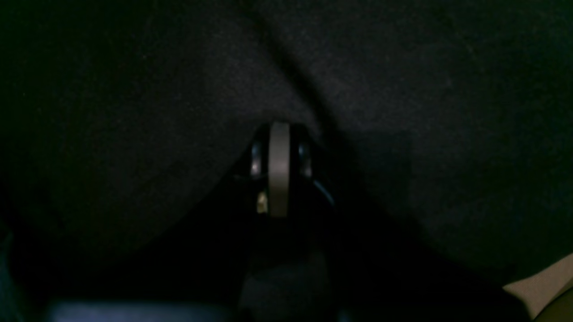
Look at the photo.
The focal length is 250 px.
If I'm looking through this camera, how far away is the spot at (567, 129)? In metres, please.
Estimated at 0.094 m.
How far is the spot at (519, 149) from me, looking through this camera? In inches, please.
3.8 in or so.
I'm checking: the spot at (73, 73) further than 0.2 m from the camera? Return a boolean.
False
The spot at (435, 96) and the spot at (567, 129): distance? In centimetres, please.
About 5.4 cm.
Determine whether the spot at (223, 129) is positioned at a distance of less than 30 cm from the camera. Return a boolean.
True
